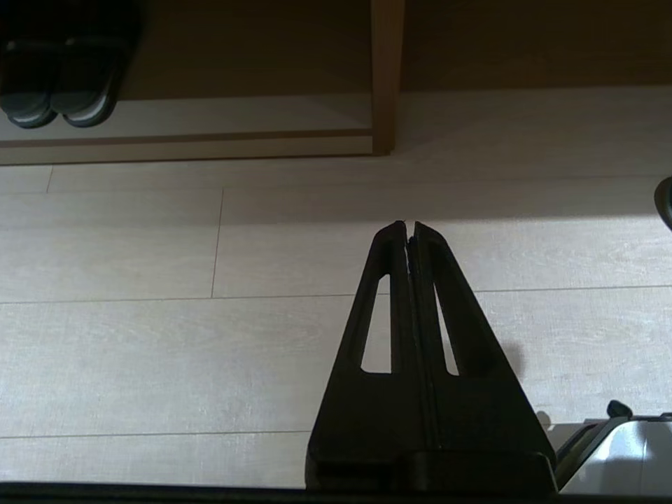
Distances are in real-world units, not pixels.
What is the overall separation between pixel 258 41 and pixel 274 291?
442mm

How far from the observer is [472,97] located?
82.6 cm

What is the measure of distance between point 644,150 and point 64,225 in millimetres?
1002

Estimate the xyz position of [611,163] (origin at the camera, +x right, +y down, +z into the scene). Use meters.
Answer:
(0.477, -0.154, 0.755)

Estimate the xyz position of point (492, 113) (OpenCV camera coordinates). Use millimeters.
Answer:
(285, -251, 810)

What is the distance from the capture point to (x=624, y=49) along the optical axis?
33.12 inches

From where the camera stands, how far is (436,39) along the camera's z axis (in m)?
0.882

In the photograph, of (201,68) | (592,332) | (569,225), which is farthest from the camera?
(201,68)

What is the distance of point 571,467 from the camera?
38.7cm

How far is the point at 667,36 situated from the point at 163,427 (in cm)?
112.9

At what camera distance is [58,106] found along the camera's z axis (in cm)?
75.6

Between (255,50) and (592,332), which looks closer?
(592,332)

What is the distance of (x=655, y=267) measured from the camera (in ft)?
2.242

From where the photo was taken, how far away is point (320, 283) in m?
0.721

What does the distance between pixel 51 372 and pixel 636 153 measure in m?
1.011

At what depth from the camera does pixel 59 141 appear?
77.5 centimetres

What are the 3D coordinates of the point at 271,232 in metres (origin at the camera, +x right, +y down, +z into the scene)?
(-0.104, -0.032, 0.760)

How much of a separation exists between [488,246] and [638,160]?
317 millimetres

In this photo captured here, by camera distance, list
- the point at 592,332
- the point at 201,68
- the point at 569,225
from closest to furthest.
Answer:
the point at 592,332 < the point at 569,225 < the point at 201,68

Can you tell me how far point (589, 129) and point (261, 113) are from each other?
57.4 cm

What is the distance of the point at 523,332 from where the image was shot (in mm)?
665

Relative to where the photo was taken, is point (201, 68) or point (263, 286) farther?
point (201, 68)
